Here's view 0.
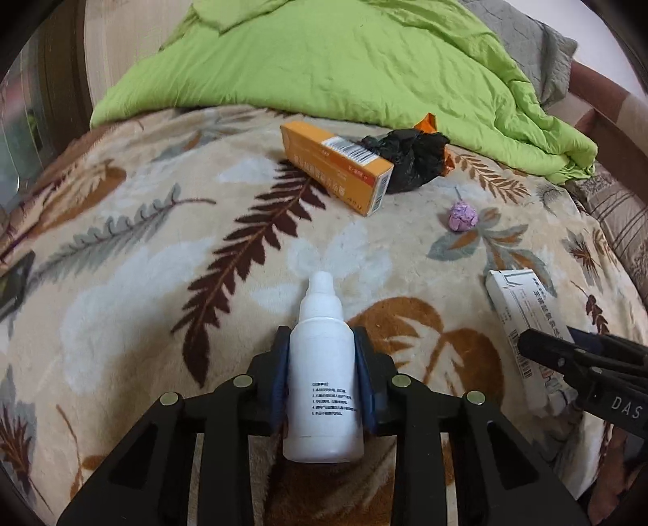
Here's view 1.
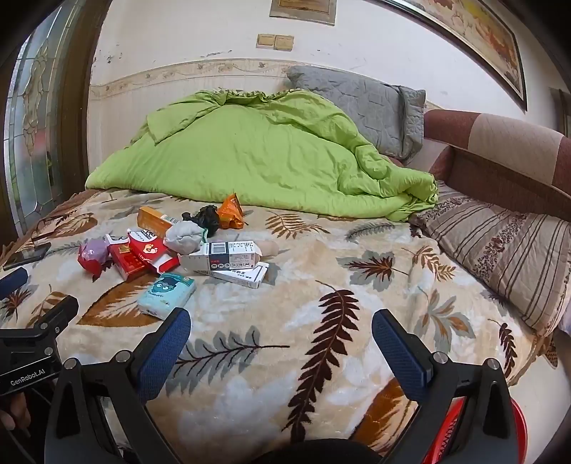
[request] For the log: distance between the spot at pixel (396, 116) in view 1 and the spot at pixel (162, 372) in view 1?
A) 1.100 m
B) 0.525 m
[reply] A)
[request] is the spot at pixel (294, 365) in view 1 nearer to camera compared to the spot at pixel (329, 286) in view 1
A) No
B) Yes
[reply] B)
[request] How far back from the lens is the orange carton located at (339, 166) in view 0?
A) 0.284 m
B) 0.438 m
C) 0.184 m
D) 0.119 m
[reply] C)
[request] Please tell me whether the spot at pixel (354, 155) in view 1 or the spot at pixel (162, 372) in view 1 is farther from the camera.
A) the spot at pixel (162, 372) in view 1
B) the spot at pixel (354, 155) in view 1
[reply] B)
